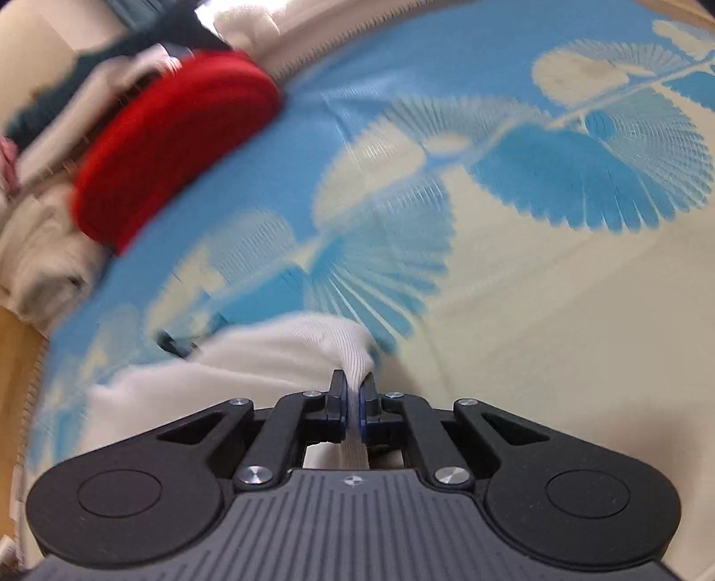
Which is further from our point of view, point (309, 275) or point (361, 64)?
point (361, 64)

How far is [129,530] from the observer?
35 millimetres

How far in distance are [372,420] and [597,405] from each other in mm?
135

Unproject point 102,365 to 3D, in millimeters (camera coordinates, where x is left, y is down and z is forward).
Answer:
(454, 120, 480)

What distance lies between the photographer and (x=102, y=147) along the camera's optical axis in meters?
0.543

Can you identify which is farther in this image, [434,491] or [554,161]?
[554,161]

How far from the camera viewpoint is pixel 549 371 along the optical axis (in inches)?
6.34

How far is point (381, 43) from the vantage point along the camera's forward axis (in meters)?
0.632

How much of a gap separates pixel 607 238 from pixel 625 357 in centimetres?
8.6

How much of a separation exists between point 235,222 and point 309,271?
20.9cm

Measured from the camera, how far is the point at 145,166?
602mm

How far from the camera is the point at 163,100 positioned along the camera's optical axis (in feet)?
1.691

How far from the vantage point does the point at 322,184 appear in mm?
385

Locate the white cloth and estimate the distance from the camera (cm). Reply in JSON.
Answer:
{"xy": [250, 366], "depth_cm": 18.8}

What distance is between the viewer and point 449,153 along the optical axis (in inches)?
11.88

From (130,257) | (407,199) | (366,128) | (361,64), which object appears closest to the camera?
(407,199)

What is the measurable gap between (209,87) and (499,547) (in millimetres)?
750

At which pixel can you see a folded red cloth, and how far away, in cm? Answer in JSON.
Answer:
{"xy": [170, 143], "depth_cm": 58.5}

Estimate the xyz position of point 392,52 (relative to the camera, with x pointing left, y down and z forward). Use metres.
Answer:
(-0.088, -0.521, 0.558)
